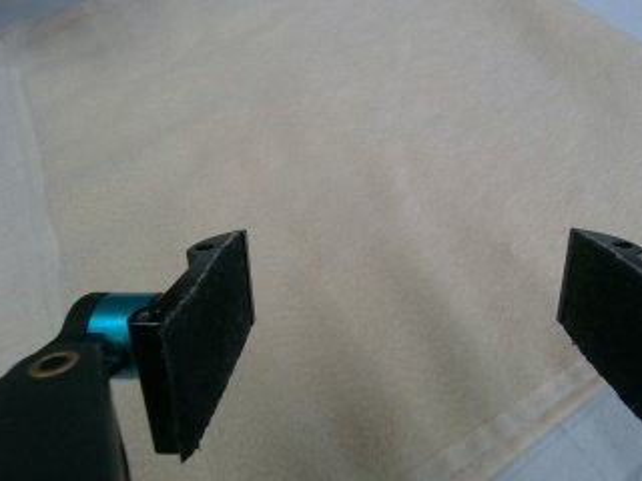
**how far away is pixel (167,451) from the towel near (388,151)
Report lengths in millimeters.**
It's about 164 mm.

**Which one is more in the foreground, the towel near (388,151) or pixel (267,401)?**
It looks like pixel (267,401) is nearer.

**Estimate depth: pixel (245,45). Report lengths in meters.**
I'd say 0.271 m.

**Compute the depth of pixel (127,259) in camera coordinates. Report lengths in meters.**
Maybe 0.191 m.

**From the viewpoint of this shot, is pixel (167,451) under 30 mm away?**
No

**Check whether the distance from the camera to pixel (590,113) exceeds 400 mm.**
No

